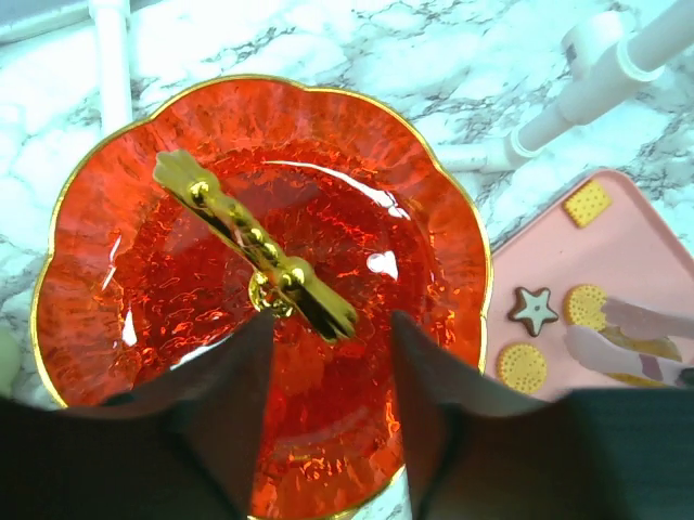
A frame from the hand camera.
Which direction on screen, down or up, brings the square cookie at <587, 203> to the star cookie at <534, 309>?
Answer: down
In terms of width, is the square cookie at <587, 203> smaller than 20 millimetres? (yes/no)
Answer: no
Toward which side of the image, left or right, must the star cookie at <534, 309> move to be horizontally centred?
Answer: left
